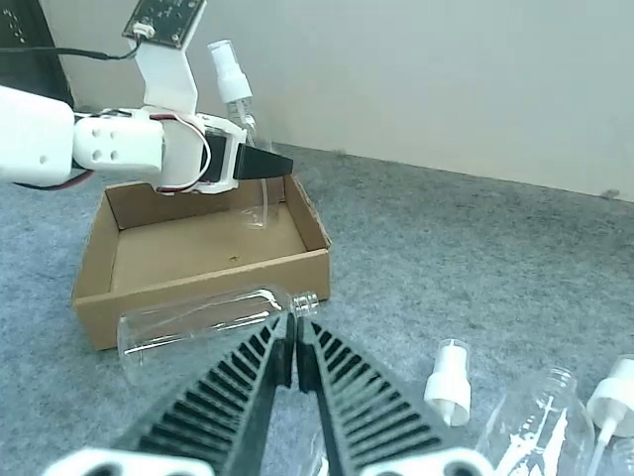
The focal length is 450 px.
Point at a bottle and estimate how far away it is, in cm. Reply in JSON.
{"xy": [538, 433], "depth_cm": 21.8}
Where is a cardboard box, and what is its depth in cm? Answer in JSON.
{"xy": [157, 250], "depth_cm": 35.7}
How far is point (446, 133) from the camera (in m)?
0.44
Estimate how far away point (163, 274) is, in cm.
33.3
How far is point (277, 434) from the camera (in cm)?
22.4
